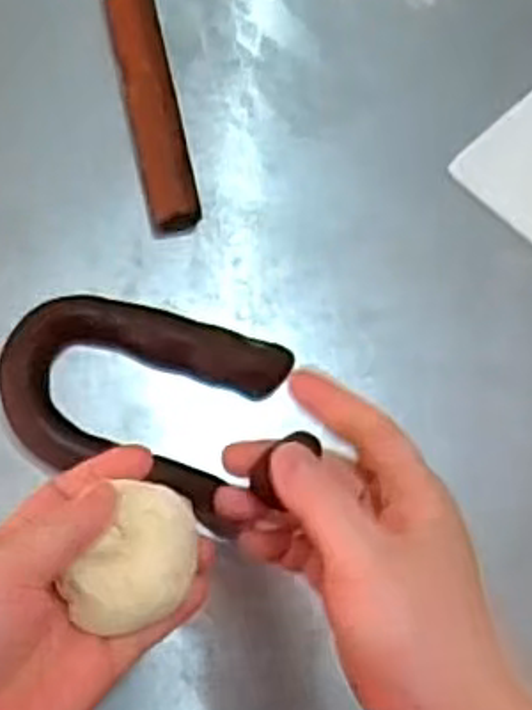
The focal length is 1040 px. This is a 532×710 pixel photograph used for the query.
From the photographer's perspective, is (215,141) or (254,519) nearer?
(254,519)

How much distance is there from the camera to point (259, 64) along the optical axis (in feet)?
2.08

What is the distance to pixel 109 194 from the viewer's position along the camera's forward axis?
23.98 inches

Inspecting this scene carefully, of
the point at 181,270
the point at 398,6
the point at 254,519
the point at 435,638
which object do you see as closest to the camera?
the point at 435,638

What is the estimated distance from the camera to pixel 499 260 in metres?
0.64

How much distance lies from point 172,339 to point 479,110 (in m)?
0.24

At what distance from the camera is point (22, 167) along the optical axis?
606 millimetres

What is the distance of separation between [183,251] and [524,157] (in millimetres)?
208

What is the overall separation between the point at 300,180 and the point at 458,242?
100mm

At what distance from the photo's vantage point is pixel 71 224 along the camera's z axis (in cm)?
60.1

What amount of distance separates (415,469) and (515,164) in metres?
0.29

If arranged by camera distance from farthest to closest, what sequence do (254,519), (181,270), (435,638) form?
(181,270)
(254,519)
(435,638)

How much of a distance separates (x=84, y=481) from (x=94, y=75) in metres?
0.30

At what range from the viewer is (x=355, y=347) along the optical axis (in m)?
0.62

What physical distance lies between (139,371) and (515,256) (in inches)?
9.09

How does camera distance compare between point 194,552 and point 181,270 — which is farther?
point 181,270

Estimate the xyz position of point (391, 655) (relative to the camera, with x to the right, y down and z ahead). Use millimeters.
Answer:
(45, 107, 369)

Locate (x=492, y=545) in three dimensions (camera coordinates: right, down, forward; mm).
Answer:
(127, 109, 597)

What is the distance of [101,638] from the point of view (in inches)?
15.74

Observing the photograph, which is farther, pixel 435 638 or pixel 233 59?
pixel 233 59

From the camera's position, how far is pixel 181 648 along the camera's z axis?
0.57m

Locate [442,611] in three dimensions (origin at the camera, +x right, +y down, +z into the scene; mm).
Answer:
(64, 93, 376)

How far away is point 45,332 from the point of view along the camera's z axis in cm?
56.2
